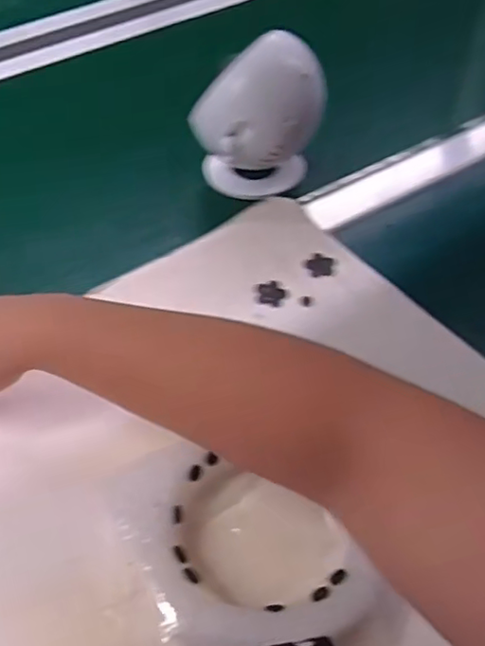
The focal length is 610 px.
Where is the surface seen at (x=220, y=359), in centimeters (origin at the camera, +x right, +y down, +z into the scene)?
(-1.3, 2.0, 33.5)

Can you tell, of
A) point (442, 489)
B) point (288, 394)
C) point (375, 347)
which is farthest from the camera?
point (375, 347)

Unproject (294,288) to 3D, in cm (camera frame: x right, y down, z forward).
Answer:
(4.1, -2.8, 50.6)

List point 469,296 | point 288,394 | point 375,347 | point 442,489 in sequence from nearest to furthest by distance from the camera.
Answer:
1. point 442,489
2. point 288,394
3. point 375,347
4. point 469,296

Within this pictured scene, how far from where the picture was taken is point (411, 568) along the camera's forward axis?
0.273 m

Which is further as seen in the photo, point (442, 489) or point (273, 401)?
point (273, 401)

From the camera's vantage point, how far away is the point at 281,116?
1.691 feet

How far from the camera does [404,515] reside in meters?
0.280

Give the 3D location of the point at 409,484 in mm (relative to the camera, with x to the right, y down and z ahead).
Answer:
(74, 73, 282)

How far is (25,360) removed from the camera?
1.178ft

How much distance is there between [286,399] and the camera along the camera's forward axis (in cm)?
31.2

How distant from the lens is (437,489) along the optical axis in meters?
0.279

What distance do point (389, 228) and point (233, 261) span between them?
155mm

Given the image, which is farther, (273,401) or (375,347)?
(375,347)

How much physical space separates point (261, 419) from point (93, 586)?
139 mm

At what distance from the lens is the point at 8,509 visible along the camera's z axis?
0.376m

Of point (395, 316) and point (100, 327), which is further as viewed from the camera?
point (395, 316)

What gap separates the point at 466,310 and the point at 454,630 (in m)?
0.285

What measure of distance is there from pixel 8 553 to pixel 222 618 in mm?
138

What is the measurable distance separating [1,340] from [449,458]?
254 mm

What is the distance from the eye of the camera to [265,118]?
516mm

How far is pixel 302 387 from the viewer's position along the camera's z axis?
307 millimetres

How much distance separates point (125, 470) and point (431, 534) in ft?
0.555
